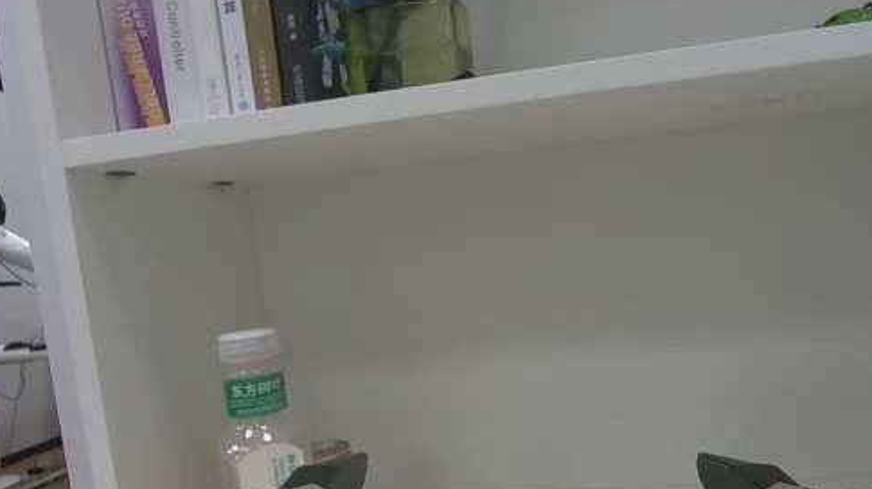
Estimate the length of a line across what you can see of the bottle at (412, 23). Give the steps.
Real size ≈ 9.1 cm
Opposite edges: (348, 31), (465, 17)
Apparent size = √((465 - 348)² + (31 - 17)²) = 118 px
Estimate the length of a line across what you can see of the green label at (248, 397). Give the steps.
Real size ≈ 3.8 cm
Opposite edges: (227, 401), (284, 391)
Apparent size = √((284 - 227)² + (401 - 391)²) = 58 px
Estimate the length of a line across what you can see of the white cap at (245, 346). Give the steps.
Real size ≈ 4.2 cm
Opposite edges: (218, 352), (280, 339)
Apparent size = √((280 - 218)² + (352 - 339)²) = 63 px
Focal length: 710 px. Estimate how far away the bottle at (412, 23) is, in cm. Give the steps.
Distance from the camera = focal length · real size / apparent size = 710 · 9.1 / 118 = 54.8 cm
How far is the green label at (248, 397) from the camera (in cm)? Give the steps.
Distance from the camera = focal length · real size / apparent size = 710 · 3.8 / 58 = 46.5 cm
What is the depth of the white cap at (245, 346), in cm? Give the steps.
Distance from the camera = focal length · real size / apparent size = 710 · 4.2 / 63 = 47.3 cm
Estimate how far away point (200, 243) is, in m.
0.613
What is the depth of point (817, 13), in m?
0.599
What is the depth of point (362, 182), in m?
0.677
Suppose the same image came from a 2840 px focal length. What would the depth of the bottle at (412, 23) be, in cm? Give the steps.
Distance from the camera = focal length · real size / apparent size = 2840 · 9.1 / 118 = 219.0 cm
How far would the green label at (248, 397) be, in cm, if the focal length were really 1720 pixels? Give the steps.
Distance from the camera = focal length · real size / apparent size = 1720 · 3.8 / 58 = 112.7 cm
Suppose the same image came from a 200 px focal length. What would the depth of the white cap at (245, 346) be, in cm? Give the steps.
Distance from the camera = focal length · real size / apparent size = 200 · 4.2 / 63 = 13.3 cm
